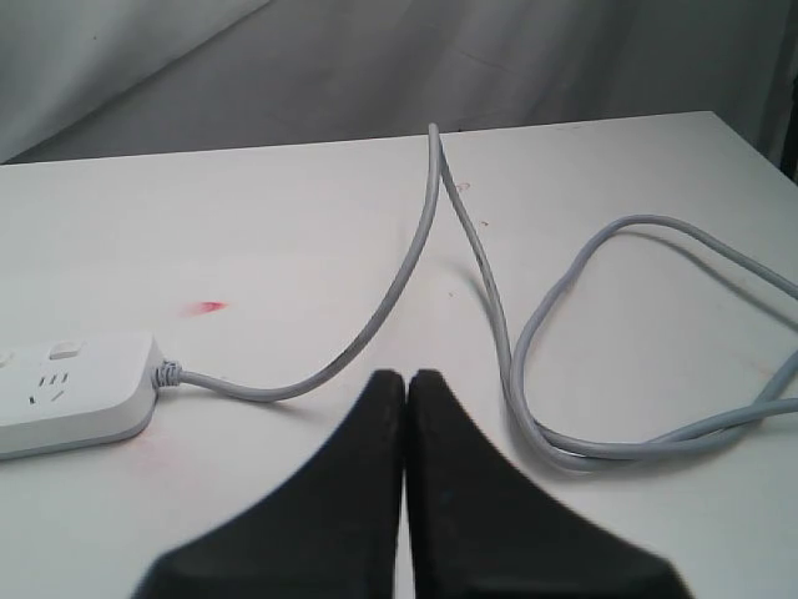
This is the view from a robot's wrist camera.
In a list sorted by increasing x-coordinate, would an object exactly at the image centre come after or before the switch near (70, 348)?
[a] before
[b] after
[b] after
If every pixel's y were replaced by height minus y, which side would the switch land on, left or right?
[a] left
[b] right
[a] left
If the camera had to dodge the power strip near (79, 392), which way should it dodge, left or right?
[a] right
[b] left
[a] right
